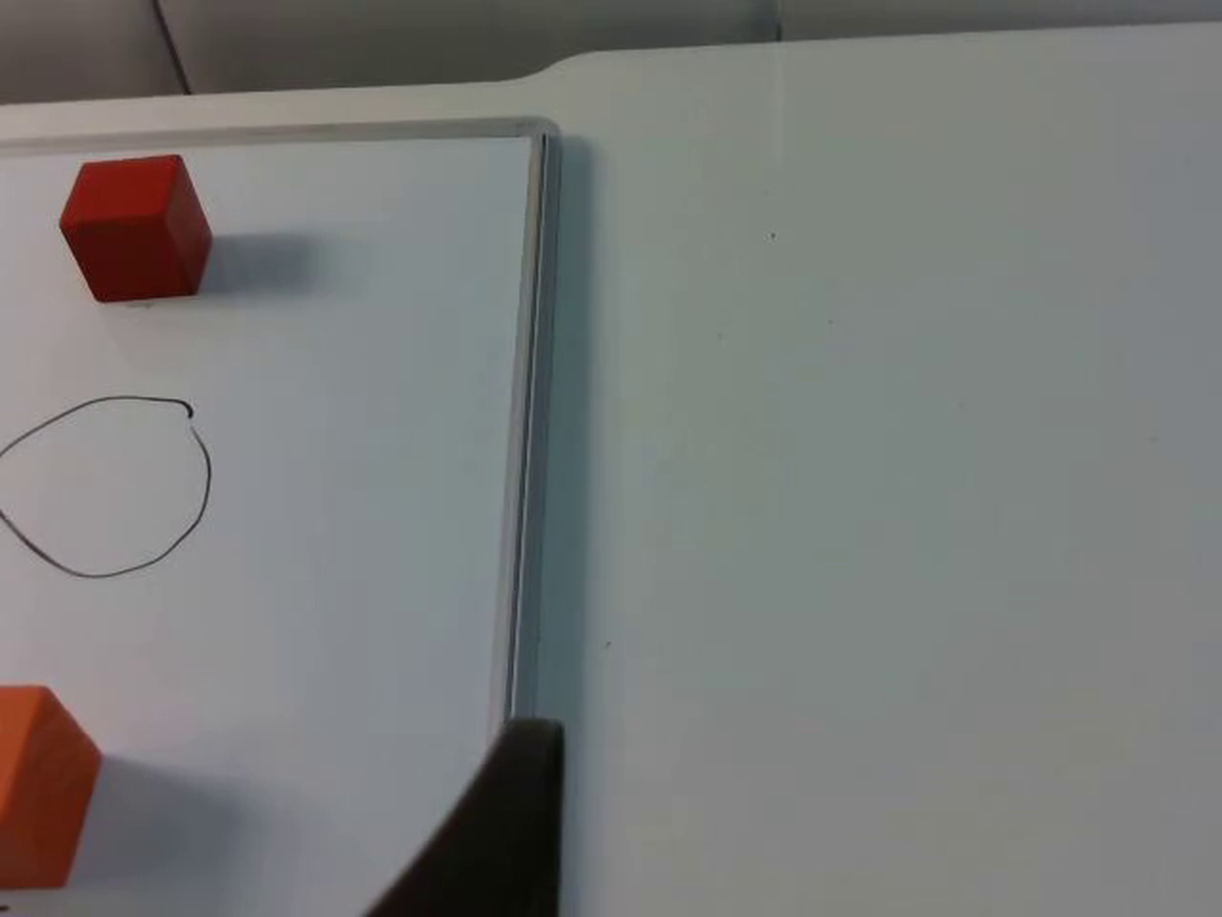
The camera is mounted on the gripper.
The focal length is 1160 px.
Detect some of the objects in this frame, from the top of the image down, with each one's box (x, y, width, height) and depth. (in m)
whiteboard: [0, 124, 546, 793]; 0.429 m
red cube: [59, 155, 153, 147]; 0.548 m

